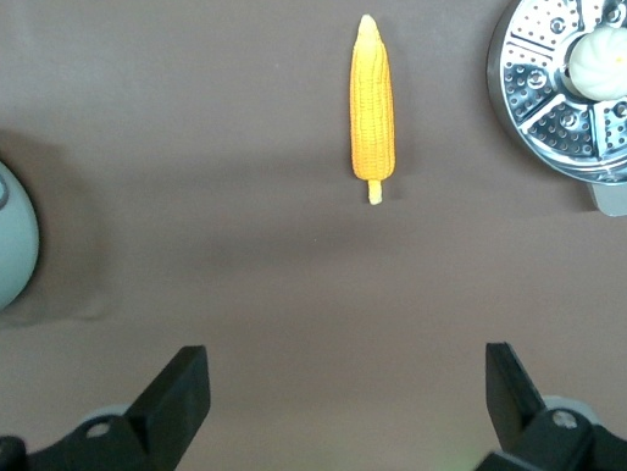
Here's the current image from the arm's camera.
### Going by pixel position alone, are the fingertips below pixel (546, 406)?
no

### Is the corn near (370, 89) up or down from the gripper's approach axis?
up

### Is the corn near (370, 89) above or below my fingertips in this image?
above

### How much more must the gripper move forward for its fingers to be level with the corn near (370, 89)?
35.7 cm

